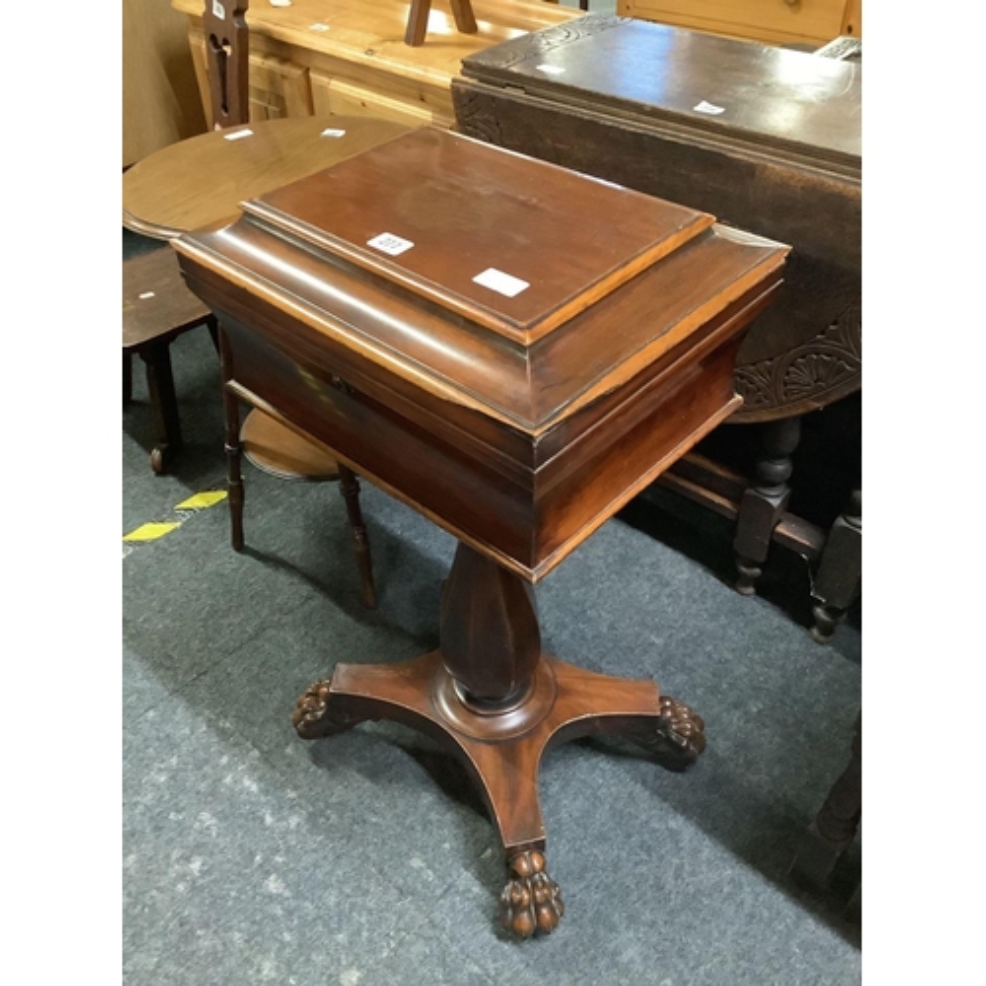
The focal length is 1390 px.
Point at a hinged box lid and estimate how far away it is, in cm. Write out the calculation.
Position in the image: (466, 235)
Opposite edges: (176, 247), (768, 294)
Span in the image = sqrt((768 - 176)^2 + (294 - 247)^2) = 594 px
Real span: about 50.5 cm
Distance from the camera = focal length * real span / span in the image = 1390 * 50.5 / 594 = 118.2 cm
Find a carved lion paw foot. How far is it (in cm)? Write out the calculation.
Position in the image: (529, 896)
Opposite edges: (527, 852), (529, 937)
Span in the image = sqrt((529 - 527)^2 + (937 - 852)^2) = 85 px
Real span: about 9.1 cm
Distance from the camera = focal length * real span / span in the image = 1390 * 9.1 / 85 = 148.8 cm
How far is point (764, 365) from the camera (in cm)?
164.6
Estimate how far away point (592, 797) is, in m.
1.661
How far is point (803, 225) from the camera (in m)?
1.507
